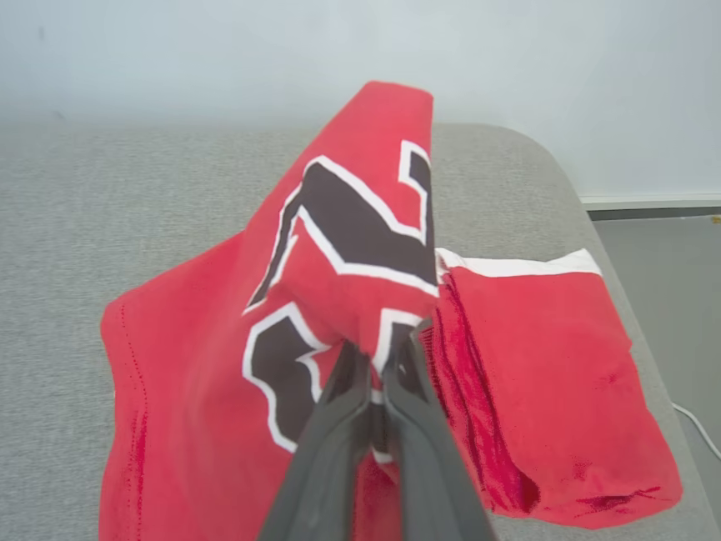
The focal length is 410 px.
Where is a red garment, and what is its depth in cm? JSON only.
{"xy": [563, 449], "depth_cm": 20.4}
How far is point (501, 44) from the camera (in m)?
0.44
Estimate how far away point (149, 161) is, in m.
0.30
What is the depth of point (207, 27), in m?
0.38
